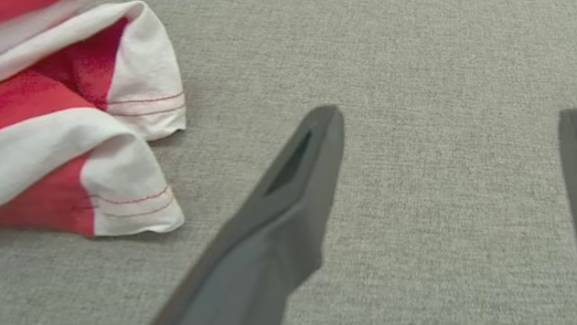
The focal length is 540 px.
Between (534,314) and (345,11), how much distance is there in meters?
0.202

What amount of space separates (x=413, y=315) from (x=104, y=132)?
11.9 cm

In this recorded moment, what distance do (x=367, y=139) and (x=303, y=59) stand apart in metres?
0.067

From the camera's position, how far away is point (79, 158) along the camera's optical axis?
0.206 meters

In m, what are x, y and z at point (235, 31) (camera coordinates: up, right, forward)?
(0.071, -0.028, 0.305)

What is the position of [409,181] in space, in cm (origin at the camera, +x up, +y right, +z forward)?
(-0.8, 4.9, 22.1)

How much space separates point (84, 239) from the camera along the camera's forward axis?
8.76 inches

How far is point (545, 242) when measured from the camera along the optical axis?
0.640 feet

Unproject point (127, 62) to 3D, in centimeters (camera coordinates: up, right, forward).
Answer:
(4.0, -6.2, 23.4)

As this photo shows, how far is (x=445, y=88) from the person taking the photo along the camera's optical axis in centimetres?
25.7

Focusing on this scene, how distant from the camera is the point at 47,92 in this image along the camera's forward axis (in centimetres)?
22.3

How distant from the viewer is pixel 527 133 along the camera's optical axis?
23.2 centimetres

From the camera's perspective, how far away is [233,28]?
0.308 metres

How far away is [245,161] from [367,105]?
0.061 meters

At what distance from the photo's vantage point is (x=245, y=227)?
8.6 cm

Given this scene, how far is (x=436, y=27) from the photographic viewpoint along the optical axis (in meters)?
0.297

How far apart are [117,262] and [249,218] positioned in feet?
0.460
